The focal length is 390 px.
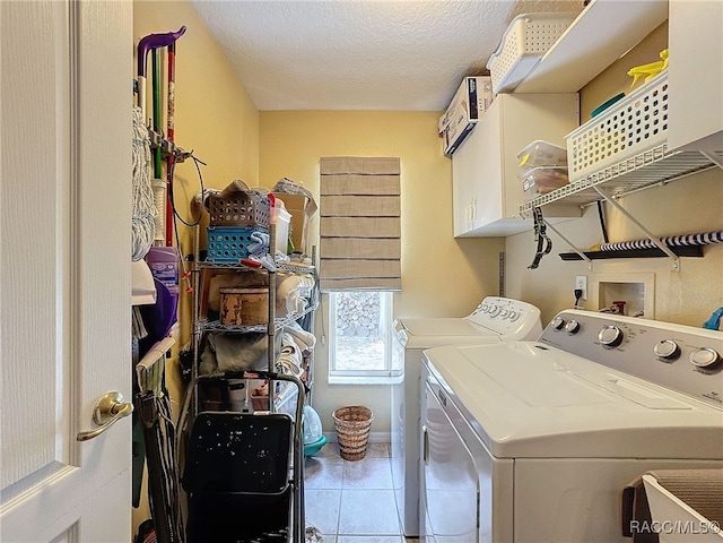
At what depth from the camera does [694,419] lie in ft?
2.53

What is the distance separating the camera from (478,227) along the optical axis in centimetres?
238

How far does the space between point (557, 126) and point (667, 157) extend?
1083 mm

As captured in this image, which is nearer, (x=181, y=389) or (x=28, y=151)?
(x=28, y=151)

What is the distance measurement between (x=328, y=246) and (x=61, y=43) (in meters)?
2.23

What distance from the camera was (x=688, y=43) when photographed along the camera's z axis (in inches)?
31.2

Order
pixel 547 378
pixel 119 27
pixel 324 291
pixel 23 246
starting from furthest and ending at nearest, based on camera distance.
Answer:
pixel 324 291 > pixel 547 378 > pixel 119 27 > pixel 23 246

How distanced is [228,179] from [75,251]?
168cm

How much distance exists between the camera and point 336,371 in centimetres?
304

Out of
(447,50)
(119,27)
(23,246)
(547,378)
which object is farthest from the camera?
(447,50)

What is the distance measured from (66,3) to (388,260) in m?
2.33

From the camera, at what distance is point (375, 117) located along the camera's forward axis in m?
2.92

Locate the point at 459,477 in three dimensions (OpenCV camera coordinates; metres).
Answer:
(0.26, 0.54, 1.01)

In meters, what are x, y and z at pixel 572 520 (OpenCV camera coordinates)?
(0.41, 0.49, 0.76)

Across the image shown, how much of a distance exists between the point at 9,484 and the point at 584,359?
4.71 feet

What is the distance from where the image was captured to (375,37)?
2.02 m

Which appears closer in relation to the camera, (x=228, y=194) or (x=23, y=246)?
(x=23, y=246)

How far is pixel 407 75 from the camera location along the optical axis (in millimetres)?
2404

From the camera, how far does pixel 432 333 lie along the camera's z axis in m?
2.06

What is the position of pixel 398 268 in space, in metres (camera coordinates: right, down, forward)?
(0.27, -0.02, 2.84)

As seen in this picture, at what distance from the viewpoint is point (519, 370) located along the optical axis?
3.79 ft

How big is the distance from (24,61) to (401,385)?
1850 mm

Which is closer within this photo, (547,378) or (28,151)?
(28,151)
